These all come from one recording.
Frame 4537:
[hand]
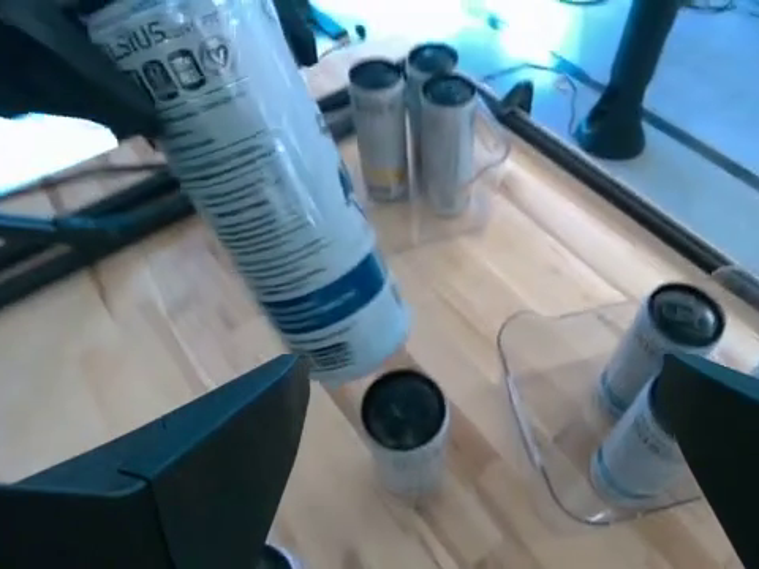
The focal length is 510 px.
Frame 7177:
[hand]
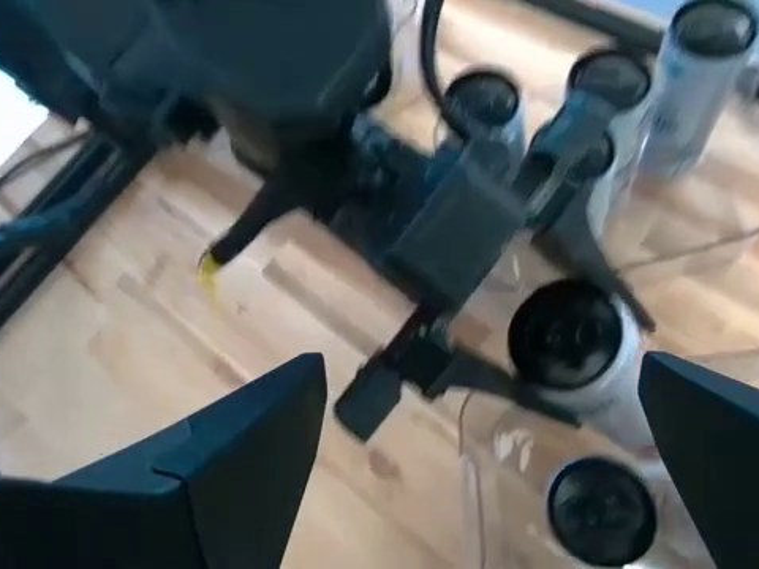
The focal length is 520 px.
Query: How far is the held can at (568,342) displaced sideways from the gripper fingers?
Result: Right by 4.5 centimetres.
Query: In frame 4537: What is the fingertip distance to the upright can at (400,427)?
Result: Approx. 22.1 centimetres.
